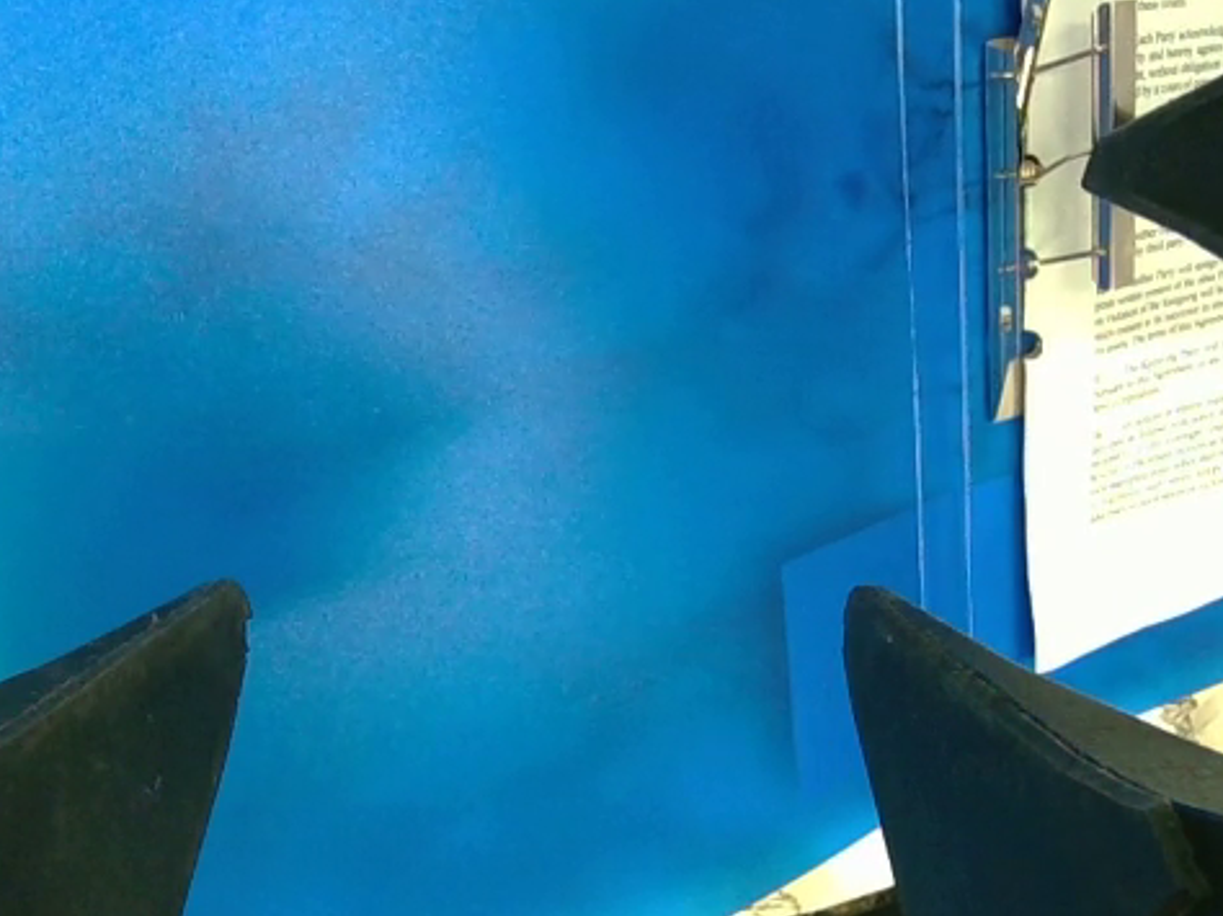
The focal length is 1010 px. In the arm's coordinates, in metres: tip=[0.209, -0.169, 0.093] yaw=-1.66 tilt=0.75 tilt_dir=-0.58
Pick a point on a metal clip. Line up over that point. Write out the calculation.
Metal clip: pixel (1012, 55)
Spot straight below the gripper: (410, 491)
Gap right in the picture ≈ 0.157 m
Gap up in the picture ≈ 0.099 m
Picture right, in the arm's axes = (cos(yaw), sin(yaw)) = (cos(-1.66), sin(-1.66)) = (-0.089, -0.996)
Picture up, in the arm's axes = (-sin(yaw), cos(yaw)) = (0.996, -0.089)
Move = gap right · picture right + gap up · picture up = 0.157 · (-0.089, -0.996) + 0.099 · (0.996, -0.089) = (0.085, -0.165) m
Target = tip + move = (0.209, -0.169) + (0.085, -0.165) = (0.294, -0.334) m
Length of the move = √(0.085² + (-0.165)²) = 0.186 m
Already lined up (within 0.02 m)? 0.186 ≥ 0.02, so no
